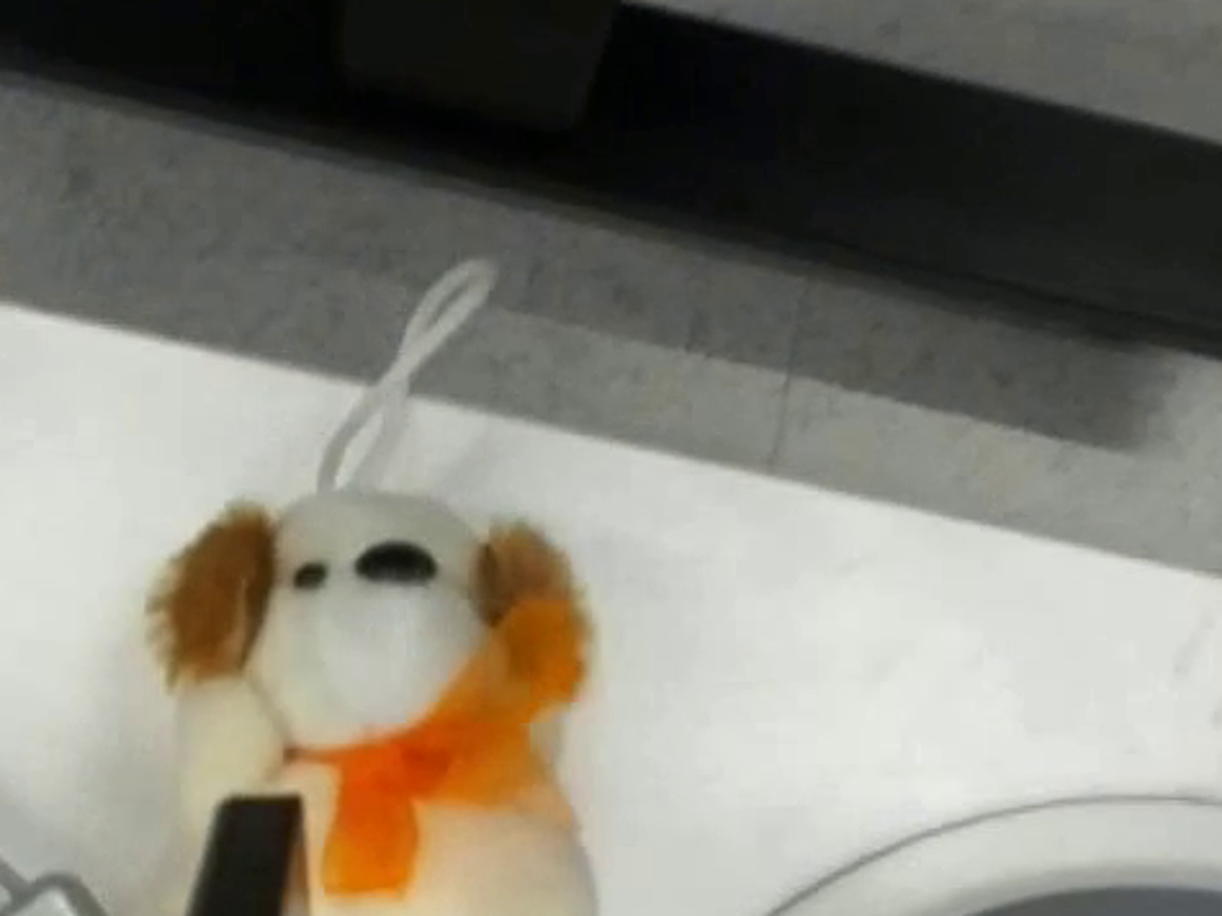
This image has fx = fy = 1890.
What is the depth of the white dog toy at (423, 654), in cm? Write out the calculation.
Actual span ≈ 4.7 cm
Endpoints: (169, 679), (586, 639)
Span in pixels = √((586 - 169)² + (679 - 639)²) = 419 px
Distance = focal length × actual span / span in pixels = 1890 × 4.7 / 419 = 21.2 cm
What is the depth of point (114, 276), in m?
0.798
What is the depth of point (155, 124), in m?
0.799
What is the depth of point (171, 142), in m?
0.809
